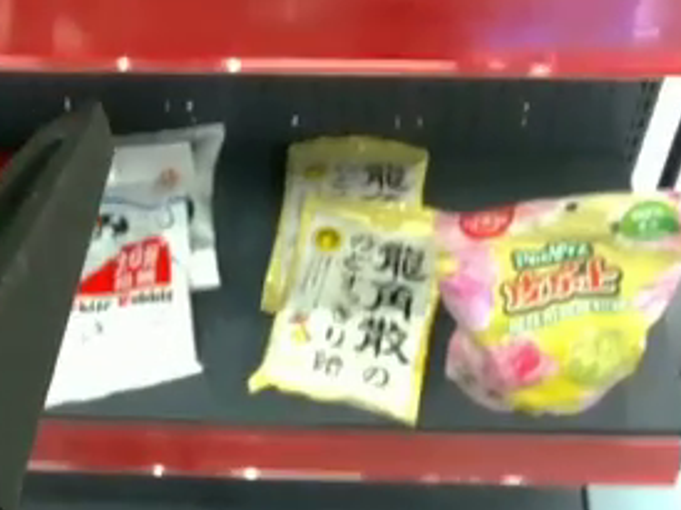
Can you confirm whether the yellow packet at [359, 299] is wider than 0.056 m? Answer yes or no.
Yes

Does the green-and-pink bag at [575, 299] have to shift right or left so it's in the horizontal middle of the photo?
left

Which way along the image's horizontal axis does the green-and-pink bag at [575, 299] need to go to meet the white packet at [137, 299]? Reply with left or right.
left

